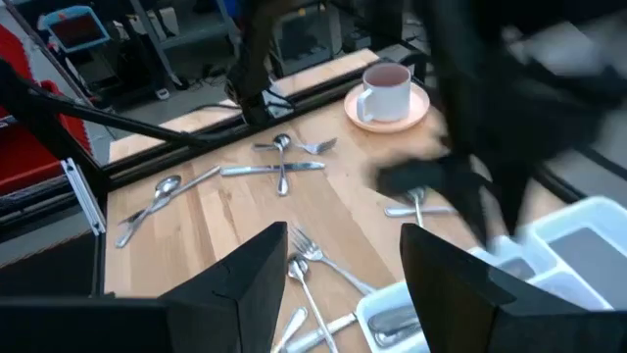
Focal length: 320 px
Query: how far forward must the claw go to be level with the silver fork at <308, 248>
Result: Approx. 33.9 centimetres
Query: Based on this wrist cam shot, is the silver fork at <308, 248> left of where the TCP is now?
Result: Yep
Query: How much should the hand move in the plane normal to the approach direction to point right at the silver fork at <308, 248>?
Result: Left by 2.1 centimetres, down by 22.8 centimetres
